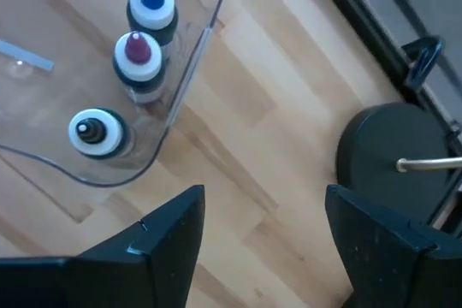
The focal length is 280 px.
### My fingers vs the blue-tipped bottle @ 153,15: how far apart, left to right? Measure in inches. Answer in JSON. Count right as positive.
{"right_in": -2.8}

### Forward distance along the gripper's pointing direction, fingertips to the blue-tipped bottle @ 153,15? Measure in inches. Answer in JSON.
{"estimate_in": 3.9}

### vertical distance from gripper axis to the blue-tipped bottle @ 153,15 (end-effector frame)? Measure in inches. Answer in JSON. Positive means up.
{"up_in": 3.0}

